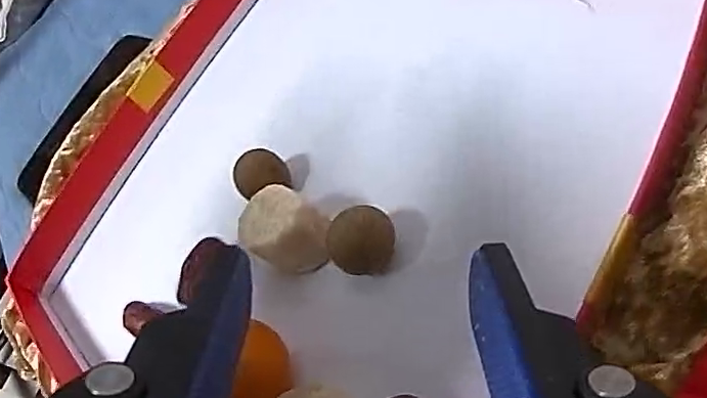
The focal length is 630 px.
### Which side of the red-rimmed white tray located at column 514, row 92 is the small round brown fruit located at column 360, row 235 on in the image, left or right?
left

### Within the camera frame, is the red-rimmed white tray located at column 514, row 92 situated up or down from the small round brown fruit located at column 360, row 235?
up

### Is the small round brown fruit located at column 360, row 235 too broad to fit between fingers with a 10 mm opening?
Yes

